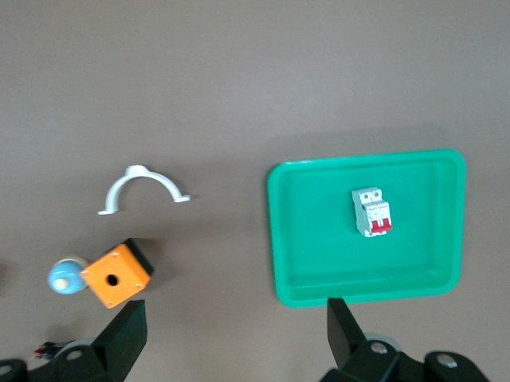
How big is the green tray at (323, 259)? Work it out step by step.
True size: about 33.4 cm
Edge pixels: (271, 236), (462, 220)
Size in the image = sqrt((462 - 271)^2 + (236 - 220)^2) = 192 px
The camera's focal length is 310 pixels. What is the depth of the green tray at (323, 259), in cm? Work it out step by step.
Distance from the camera = focal length * true size / size in the image = 310 * 33.4 / 192 = 53.9 cm
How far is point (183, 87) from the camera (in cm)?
49.8
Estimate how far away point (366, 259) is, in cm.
56.7
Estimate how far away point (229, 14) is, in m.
0.477
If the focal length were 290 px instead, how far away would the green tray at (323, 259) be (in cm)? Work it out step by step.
Distance from the camera = focal length * true size / size in the image = 290 * 33.4 / 192 = 50.4 cm
